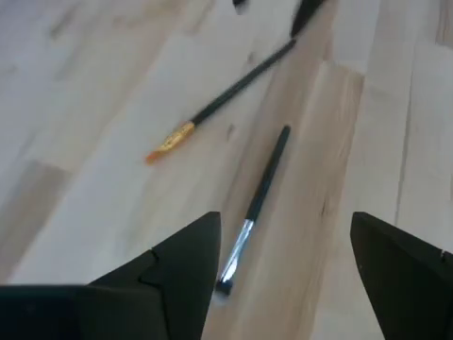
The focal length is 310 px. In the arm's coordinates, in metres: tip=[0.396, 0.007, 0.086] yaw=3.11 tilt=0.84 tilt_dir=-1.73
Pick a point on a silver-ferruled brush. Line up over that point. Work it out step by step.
Silver-ferruled brush: at (254, 208)
Spot straight below the gripper: (259, 273)
Gap right in the picture ≈ -0.004 m
Gap up in the picture ≈ 0.041 m
Picture right, in the arm's axes = (cos(yaw), sin(yaw)) = (cos(3.11), sin(3.11)) = (-1.000, 0.032)
Picture up, in the arm's axes = (-sin(yaw), cos(yaw)) = (-0.032, -1.000)
Move = gap right × picture right + gap up × picture up = -0.004 × (-1.000, 0.032) + 0.041 × (-0.032, -1.000) = (0.003, -0.041) m
New position = tip + move = (0.396, 0.007) + (0.003, -0.041) = (0.399, -0.034) m
Distance to move = √(0.003² + (-0.041)²) = 0.041 m
Lined up before moving (within 0.02 m)? 0.041 ≥ 0.02, so no
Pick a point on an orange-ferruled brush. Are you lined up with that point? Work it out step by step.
Orange-ferruled brush: at (218, 101)
Spot straight below the gripper: (259, 273)
Gap right in the picture ≈ -0.035 m
Gap up in the picture ≈ 0.127 m
Picture right, in the arm's axes = (cos(yaw), sin(yaw)) = (cos(3.11), sin(3.11)) = (-1.000, 0.032)
Picture up, in the arm's axes = (-sin(yaw), cos(yaw)) = (-0.032, -1.000)
Move = gap right × picture right + gap up × picture up = -0.035 × (-1.000, 0.032) + 0.127 × (-0.032, -1.000) = (0.031, -0.128) m
New position = tip + move = (0.396, 0.007) + (0.031, -0.128) = (0.427, -0.121) m
Distance to move = √(0.031² + (-0.128)²) = 0.132 m
Lined up (within 0.02 m)? 0.132 ≥ 0.02, so no
